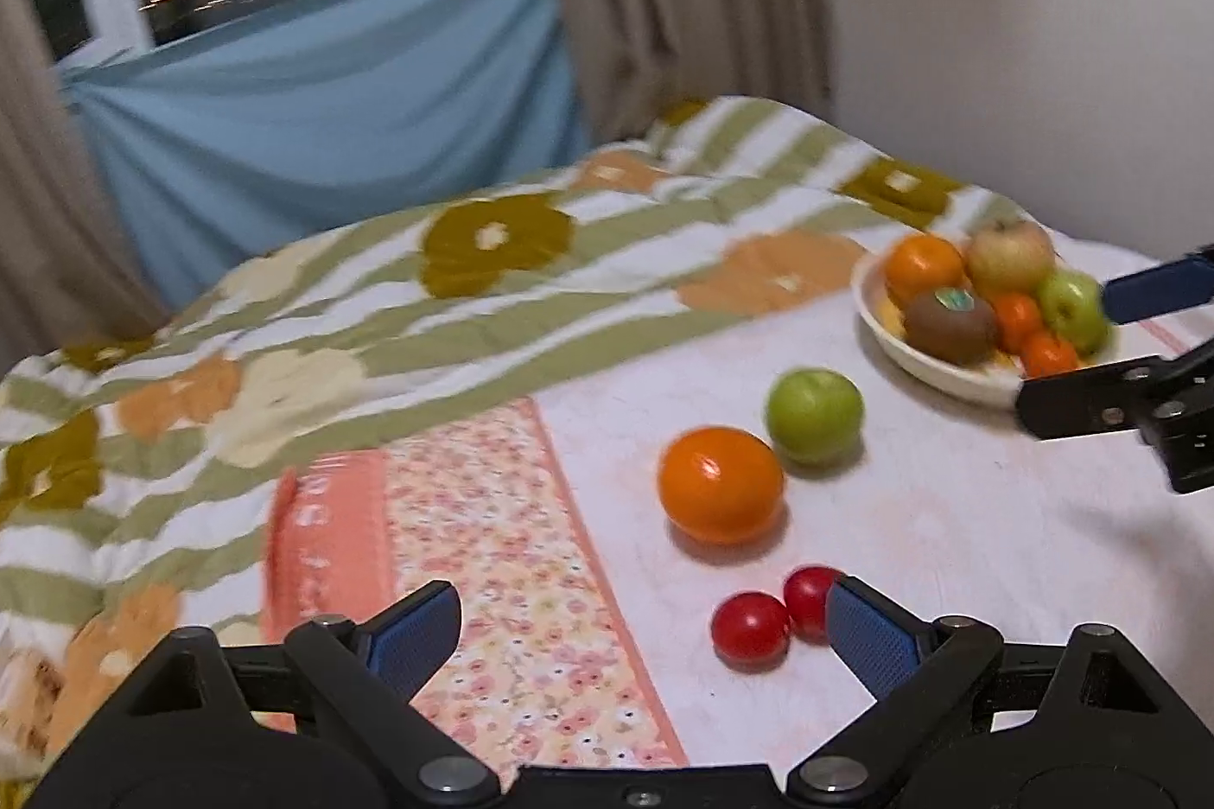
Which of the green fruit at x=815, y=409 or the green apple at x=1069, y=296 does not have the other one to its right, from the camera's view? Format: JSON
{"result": "the green apple"}
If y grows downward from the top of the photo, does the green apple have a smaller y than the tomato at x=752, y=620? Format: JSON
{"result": "yes"}
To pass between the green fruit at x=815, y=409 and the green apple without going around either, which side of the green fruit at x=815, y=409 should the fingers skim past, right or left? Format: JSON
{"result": "right"}
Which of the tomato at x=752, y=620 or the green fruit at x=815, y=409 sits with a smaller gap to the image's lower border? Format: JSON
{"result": "the tomato"}
